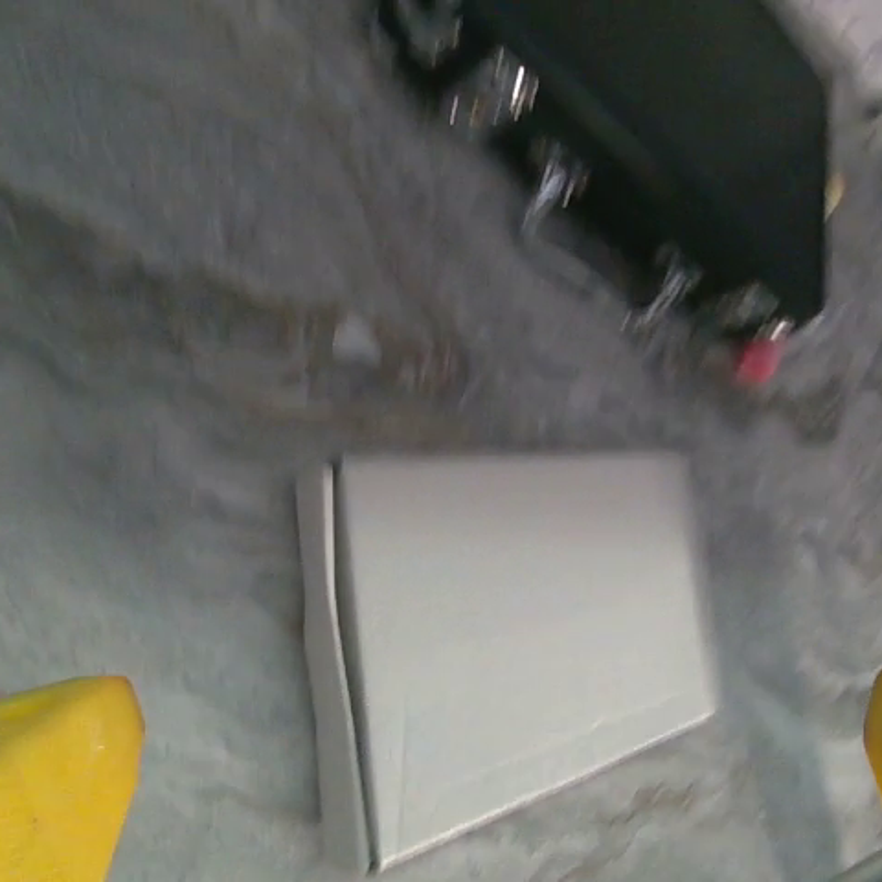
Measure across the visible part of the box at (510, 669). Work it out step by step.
Real size ≈ 13.1 cm
Endpoints: (490, 456), (523, 803)
Size in pixels = √((523 − 490)² + (803 − 456)²) = 349 px
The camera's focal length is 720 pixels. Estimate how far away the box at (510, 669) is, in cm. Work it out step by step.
Distance = focal length × real size ÷ size in pixels = 720 × 13.1 ÷ 349 = 27.0 cm
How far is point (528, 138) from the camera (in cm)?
33.1
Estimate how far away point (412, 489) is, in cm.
25.8
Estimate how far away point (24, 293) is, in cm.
21.5
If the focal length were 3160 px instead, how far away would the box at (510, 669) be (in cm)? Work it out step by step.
Distance = focal length × real size ÷ size in pixels = 3160 × 13.1 ÷ 349 = 118.6 cm
